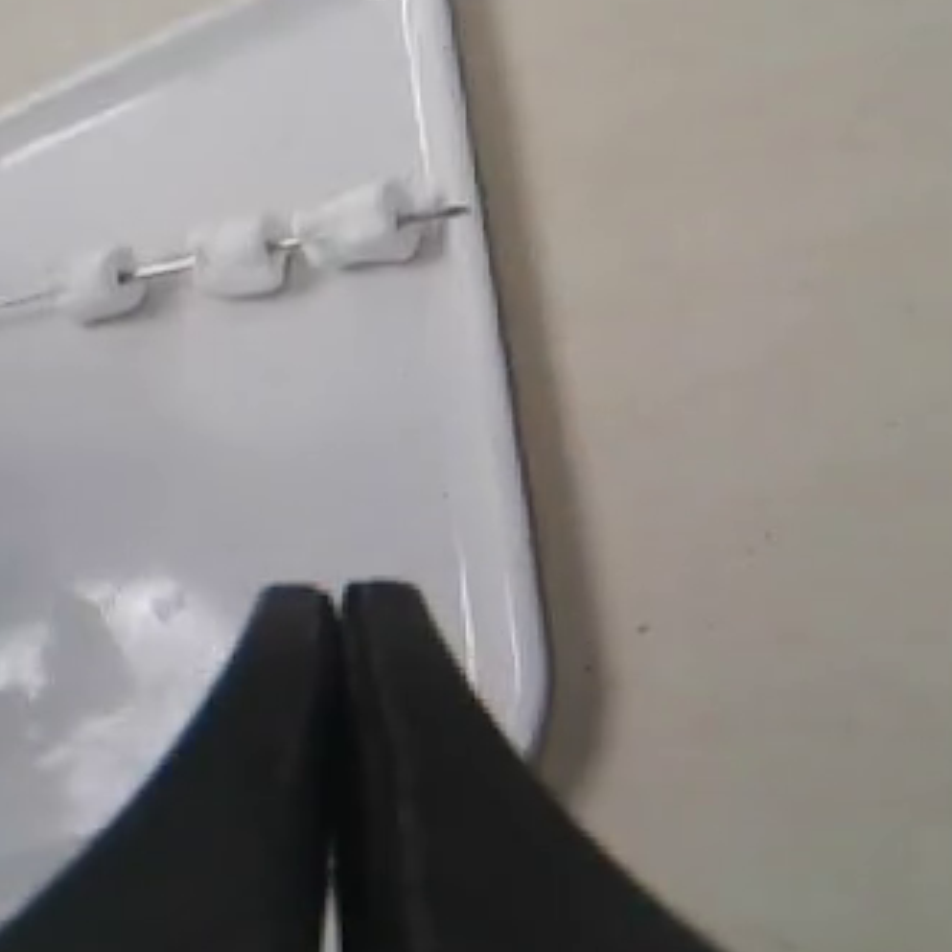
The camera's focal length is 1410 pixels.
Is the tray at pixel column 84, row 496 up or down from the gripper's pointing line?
down
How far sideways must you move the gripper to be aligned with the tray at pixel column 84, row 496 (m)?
left: 0.065m
